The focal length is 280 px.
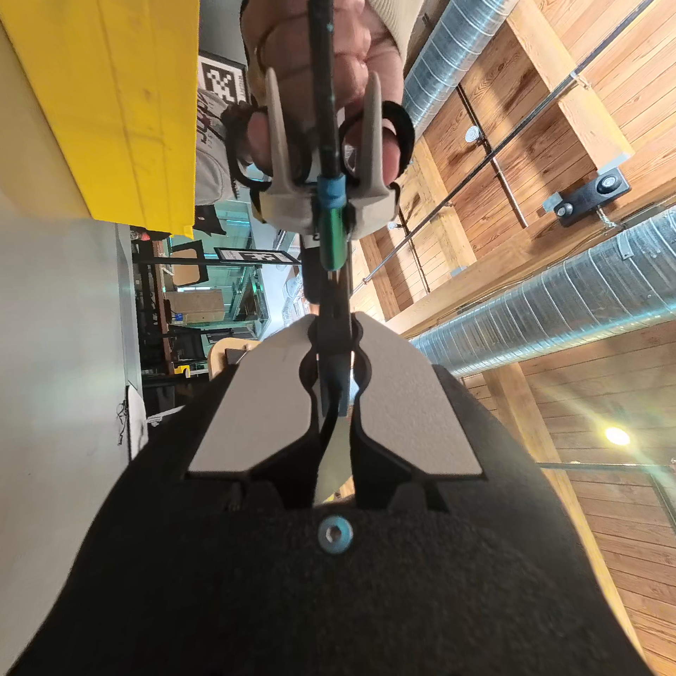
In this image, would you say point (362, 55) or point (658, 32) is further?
point (658, 32)

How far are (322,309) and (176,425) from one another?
0.210 feet

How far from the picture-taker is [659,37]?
1739mm

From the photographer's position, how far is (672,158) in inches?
53.95

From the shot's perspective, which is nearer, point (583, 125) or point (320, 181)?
point (320, 181)

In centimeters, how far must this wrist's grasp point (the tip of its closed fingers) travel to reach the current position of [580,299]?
186.0

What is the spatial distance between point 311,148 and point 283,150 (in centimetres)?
4.8

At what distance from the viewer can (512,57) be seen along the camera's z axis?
242.8 cm

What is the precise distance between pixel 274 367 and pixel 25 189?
214 mm

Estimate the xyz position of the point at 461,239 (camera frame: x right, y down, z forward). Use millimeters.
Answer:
(1252, -1001, 2885)

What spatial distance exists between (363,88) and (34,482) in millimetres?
265

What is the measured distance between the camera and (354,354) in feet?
0.374

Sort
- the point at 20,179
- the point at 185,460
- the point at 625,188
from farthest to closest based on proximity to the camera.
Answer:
the point at 625,188 > the point at 20,179 > the point at 185,460

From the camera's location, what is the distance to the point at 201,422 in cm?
7.3

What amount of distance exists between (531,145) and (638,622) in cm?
380.9

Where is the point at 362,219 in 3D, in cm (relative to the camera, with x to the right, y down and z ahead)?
(0.9, -4.4, 10.7)

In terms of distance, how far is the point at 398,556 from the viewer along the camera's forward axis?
47mm

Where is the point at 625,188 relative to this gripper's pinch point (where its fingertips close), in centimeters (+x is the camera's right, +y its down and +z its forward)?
(144.9, -74.2, 128.7)

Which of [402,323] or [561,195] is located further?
[402,323]

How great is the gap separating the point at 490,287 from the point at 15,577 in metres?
2.634

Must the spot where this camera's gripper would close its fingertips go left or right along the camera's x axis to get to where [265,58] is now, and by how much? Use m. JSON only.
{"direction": "left", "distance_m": 0.036}

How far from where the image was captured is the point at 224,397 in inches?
3.19

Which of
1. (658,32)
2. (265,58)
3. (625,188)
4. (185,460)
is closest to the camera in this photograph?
(185,460)

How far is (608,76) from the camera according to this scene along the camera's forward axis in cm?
195.0

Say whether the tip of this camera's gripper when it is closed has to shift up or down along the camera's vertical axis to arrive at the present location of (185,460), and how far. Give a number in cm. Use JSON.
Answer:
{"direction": "down", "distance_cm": 3.8}

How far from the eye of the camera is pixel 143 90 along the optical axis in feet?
0.679

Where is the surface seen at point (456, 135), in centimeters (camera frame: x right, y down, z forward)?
(123.9, -211.0, 295.8)
